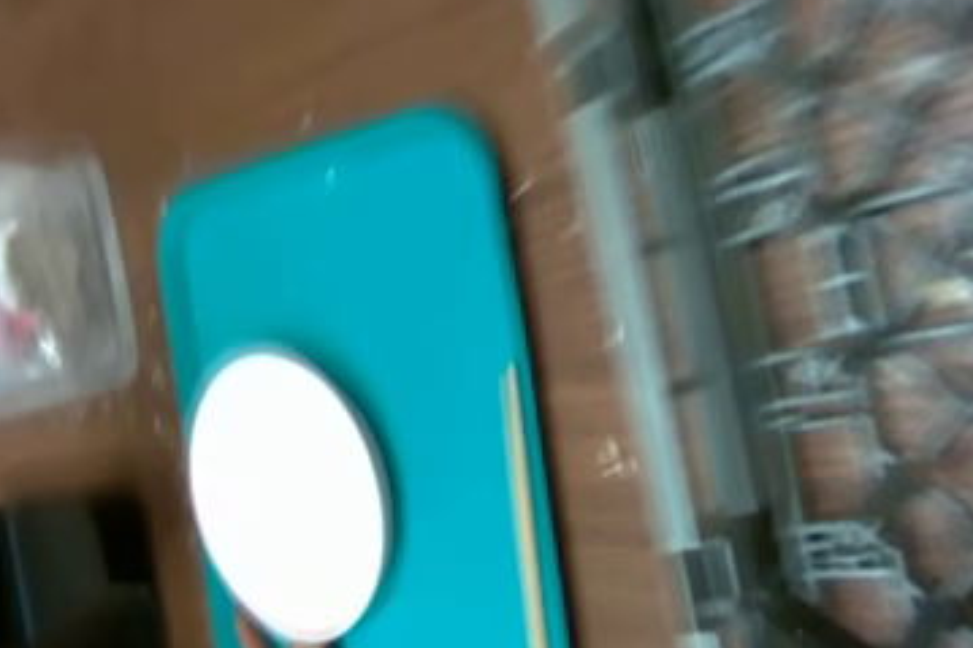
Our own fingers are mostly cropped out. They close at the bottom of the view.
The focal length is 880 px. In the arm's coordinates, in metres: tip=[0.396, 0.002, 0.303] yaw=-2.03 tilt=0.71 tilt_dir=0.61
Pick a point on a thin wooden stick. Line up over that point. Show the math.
Thin wooden stick: pixel (513, 383)
Where the gripper would land: (923, 338)
Gap right in the picture: about -0.193 m
Gap up in the picture: about -0.042 m
Picture right, in the arm's axes = (cos(yaw), sin(yaw)) = (cos(-2.03), sin(-2.03)) = (-0.443, -0.896)
Picture up, in the arm's axes = (-sin(yaw), cos(yaw)) = (0.896, -0.443)
Move = gap right * picture right + gap up * picture up = -0.193 * (-0.443, -0.896) + (-0.042) * (0.896, -0.443) = (0.048, 0.192) m
Goal = tip + move = (0.396, 0.002) + (0.048, 0.192) = (0.444, 0.194) m
Distance to move = sqrt(0.048^2 + 0.192^2) = 0.198 m
Lined up before moving (within 0.02 m)? 0.198 >= 0.02, so no
